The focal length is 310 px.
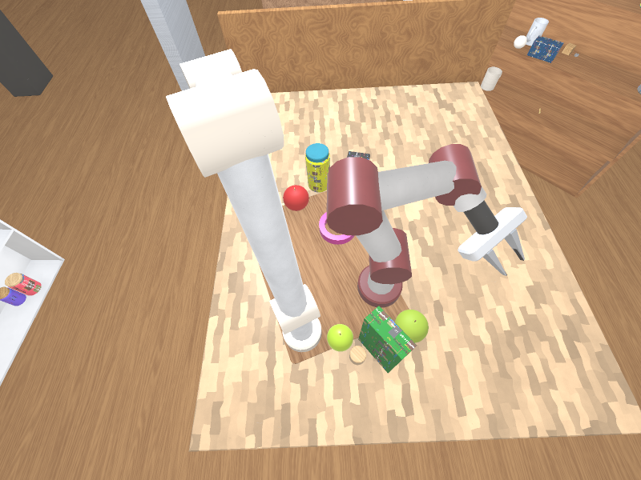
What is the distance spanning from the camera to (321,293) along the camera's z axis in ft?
2.653

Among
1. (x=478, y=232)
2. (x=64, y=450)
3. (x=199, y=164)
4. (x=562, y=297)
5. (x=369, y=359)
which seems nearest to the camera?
(x=199, y=164)

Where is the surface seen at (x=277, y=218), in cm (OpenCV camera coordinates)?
(-4.9, -2.4, 35.9)

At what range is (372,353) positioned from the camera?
2.317ft

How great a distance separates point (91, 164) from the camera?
2095mm

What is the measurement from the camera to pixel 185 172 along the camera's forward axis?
6.650ft

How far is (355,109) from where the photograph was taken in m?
1.187

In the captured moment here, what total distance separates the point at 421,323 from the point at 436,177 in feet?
1.080

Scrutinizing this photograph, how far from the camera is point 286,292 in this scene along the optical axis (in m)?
0.486

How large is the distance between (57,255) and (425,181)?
1.970m

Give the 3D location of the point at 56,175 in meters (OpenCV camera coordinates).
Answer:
(-1.742, -0.425, 2.053)

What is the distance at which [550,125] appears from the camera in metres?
1.709

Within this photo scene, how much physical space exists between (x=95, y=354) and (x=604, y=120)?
9.286 feet

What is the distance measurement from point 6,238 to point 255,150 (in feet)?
5.878

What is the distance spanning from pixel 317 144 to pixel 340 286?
404mm

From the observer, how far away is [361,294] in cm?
77.8

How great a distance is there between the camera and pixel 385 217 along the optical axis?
53.9 cm

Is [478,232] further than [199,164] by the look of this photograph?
Yes

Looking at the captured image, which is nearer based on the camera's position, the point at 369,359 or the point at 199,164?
the point at 199,164

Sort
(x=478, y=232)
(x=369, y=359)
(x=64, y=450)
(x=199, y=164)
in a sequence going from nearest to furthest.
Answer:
(x=199, y=164), (x=478, y=232), (x=369, y=359), (x=64, y=450)

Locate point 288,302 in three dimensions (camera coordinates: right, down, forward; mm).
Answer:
(-52, 104, 516)

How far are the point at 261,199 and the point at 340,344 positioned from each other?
473 millimetres

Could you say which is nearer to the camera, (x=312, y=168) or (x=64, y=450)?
(x=312, y=168)
